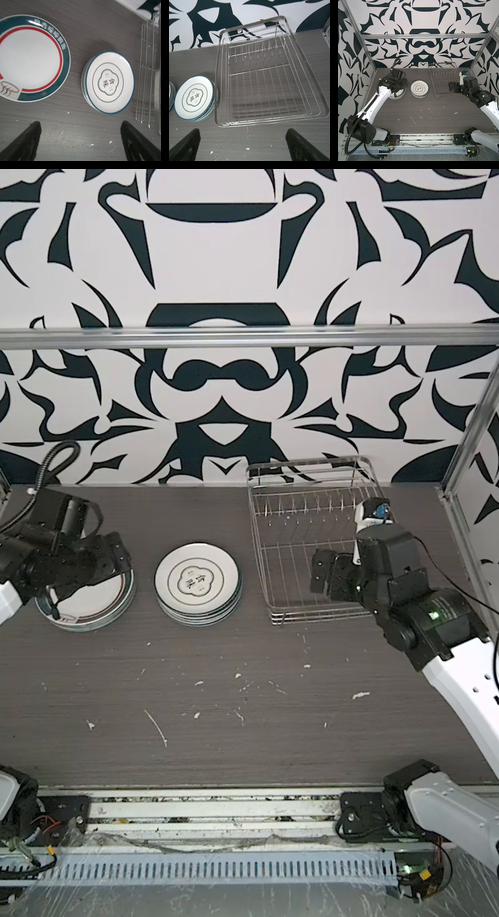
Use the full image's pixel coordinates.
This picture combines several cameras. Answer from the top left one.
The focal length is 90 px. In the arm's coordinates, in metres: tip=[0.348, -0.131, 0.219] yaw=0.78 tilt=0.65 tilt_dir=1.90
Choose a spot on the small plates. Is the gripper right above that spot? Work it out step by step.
Small plates: at (108, 83)
Where the gripper would land: (57, 98)
Gap right in the picture ≈ 0.164 m
Gap up in the picture ≈ 0.043 m
Picture right, in the arm's axes = (cos(yaw), sin(yaw)) = (cos(0.78), sin(0.78)) = (0.711, 0.703)
Picture up, in the arm's axes = (-sin(yaw), cos(yaw)) = (-0.703, 0.711)
Move = gap right · picture right + gap up · picture up = 0.164 · (0.711, 0.703) + 0.043 · (-0.703, 0.711) = (0.086, 0.146) m
Target = tip + move = (0.348, -0.131) + (0.086, 0.146) = (0.434, 0.015) m
Length of the move = √(0.086² + 0.146²) = 0.169 m
Lined up (within 0.02 m)? 0.169 ≥ 0.02, so no
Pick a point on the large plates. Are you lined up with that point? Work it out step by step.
Large plates: at (23, 59)
Where the gripper would land: (57, 98)
Gap right in the picture ≈ -0.092 m
Gap up in the picture ≈ 0.103 m
Picture right, in the arm's axes = (cos(yaw), sin(yaw)) = (cos(0.78), sin(0.78)) = (0.711, 0.703)
Picture up, in the arm's axes = (-sin(yaw), cos(yaw)) = (-0.703, 0.711)
Move = gap right · picture right + gap up · picture up = -0.092 · (0.711, 0.703) + 0.103 · (-0.703, 0.711) = (-0.138, 0.009) m
Target = tip + move = (0.348, -0.131) + (-0.138, 0.009) = (0.210, -0.122) m
Length of the move = √((-0.138)² + 0.009²) = 0.138 m
Lined up (within 0.02 m)? 0.138 ≥ 0.02, so no
